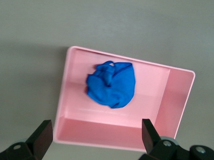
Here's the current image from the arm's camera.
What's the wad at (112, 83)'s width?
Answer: 15 centimeters
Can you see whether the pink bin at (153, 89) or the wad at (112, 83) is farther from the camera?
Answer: the pink bin
